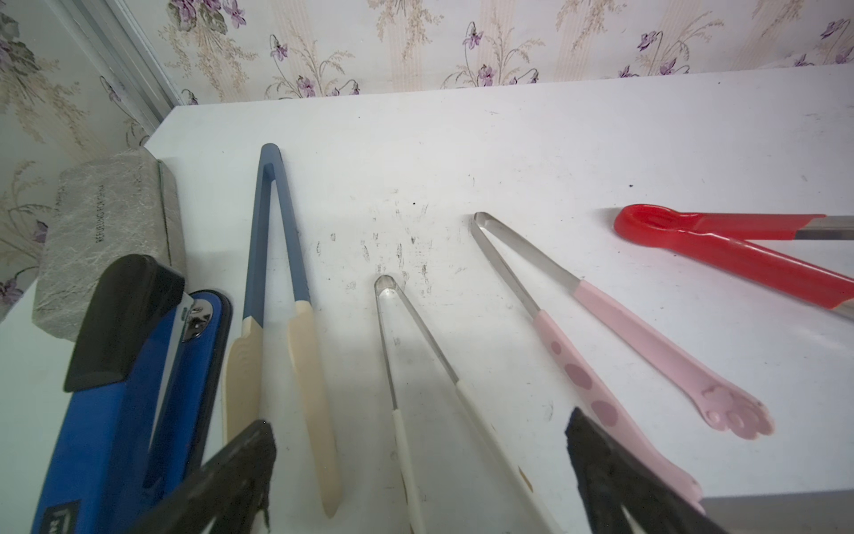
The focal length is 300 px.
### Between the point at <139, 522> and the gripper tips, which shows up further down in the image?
the point at <139, 522>

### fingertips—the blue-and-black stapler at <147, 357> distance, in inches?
approximately 5.5 in

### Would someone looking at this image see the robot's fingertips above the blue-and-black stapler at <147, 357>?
no

